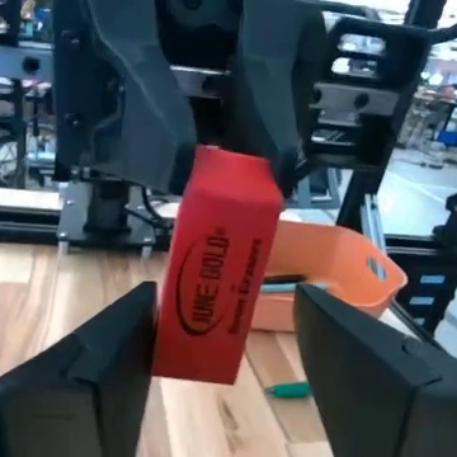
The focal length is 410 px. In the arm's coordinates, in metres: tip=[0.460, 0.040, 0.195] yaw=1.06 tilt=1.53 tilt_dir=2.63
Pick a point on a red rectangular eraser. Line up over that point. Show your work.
Red rectangular eraser: at (216, 264)
Where the gripper would land: below the image
Gap right in the image: about -0.008 m
Gap up in the image: about -0.014 m, ignoring height (the point only appears above the landing spot because of the viewpoint)
Image right, in the arm's axes = (cos(yaw), sin(yaw)) = (cos(1.06), sin(1.06)) = (0.489, 0.872)
Image up, in the arm's axes = (-sin(yaw), cos(yaw)) = (-0.872, 0.489)
Move = gap right * image right + gap up * image up = -0.008 * (0.489, 0.872) + (-0.014) * (-0.872, 0.489) = (0.008, -0.014) m
Target = tip + move = (0.460, 0.040) + (0.008, -0.014) = (0.468, 0.026) m
Length of the move = sqrt(0.008^2 + (-0.014)^2) = 0.016 m
Lined up before the move (within 0.02 m)? 0.016 < 0.02, so yes
